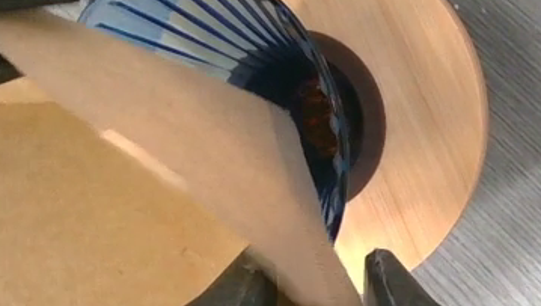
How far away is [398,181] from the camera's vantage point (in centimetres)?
20.1

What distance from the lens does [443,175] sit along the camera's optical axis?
0.635 feet

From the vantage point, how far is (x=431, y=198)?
0.196 m

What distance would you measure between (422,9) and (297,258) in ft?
0.320

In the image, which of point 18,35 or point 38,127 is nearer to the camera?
point 18,35

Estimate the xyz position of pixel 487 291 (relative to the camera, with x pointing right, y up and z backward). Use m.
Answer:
(0.099, -0.063, -0.288)

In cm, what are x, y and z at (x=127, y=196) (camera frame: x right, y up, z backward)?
(-3.5, -1.1, -16.6)

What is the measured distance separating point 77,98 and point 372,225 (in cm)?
11.3

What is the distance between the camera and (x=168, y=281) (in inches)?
6.33

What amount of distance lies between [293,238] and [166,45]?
0.302ft

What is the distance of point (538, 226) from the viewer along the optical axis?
273mm

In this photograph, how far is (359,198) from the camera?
208 millimetres

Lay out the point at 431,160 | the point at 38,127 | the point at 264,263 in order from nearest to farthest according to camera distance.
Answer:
the point at 264,263, the point at 38,127, the point at 431,160

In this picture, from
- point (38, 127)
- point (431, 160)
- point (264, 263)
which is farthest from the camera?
point (431, 160)

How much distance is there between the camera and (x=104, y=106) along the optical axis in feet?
0.405

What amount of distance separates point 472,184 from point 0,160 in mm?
129

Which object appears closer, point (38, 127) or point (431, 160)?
point (38, 127)

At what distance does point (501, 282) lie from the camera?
0.933 feet

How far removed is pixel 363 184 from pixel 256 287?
9.8 centimetres

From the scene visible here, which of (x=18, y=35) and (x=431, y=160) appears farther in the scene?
(x=431, y=160)

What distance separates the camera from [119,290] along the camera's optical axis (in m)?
0.162

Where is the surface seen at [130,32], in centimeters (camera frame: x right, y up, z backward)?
(-3.9, 3.4, -19.0)
